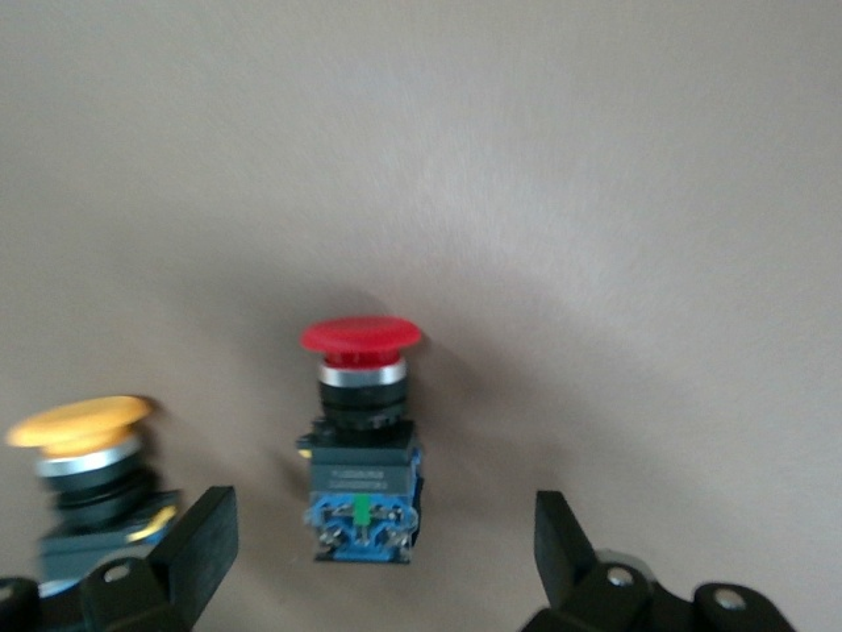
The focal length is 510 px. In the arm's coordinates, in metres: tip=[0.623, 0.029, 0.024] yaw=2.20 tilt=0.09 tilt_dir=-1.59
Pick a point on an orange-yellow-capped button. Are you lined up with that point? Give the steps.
Orange-yellow-capped button: at (86, 427)
Going straight down, the gripper lands at: (390, 503)
Error right in the picture ≈ -0.098 m
Error up in the picture ≈ 0.027 m
Picture right, in the arm's axes = (cos(yaw), sin(yaw)) = (cos(2.20), sin(2.20)) = (-0.589, 0.808)
Picture up, in the arm's axes = (-sin(yaw), cos(yaw)) = (-0.808, -0.589)
Move = error right × picture right + error up × picture up = -0.098 × (-0.589, 0.808) + 0.027 × (-0.808, -0.589) = (0.036, -0.095) m
Goal = tip + move = (0.623, 0.029) + (0.036, -0.095) = (0.659, -0.066) m
Distance to move = √(0.036² + (-0.095)²) = 0.102 m
Lined up (within 0.02 m)? 0.102 ≥ 0.02, so no
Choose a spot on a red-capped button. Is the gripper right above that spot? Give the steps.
Red-capped button: at (361, 341)
Going straight down, the gripper lands at: (390, 503)
Error right in the picture ≈ -0.008 m
Error up in the picture ≈ 0.053 m
Picture right, in the arm's axes = (cos(yaw), sin(yaw)) = (cos(2.20), sin(2.20)) = (-0.589, 0.808)
Picture up, in the arm's axes = (-sin(yaw), cos(yaw)) = (-0.808, -0.589)
Move = error right × picture right + error up × picture up = -0.008 × (-0.589, 0.808) + 0.053 × (-0.808, -0.589) = (-0.038, -0.038) m
Goal = tip + move = (0.623, 0.029) + (-0.038, -0.038) = (0.585, -0.009) m
Distance to move = √((-0.038)² + (-0.038)²) = 0.054 m
Lined up (within 0.02 m)? 0.054 ≥ 0.02, so no
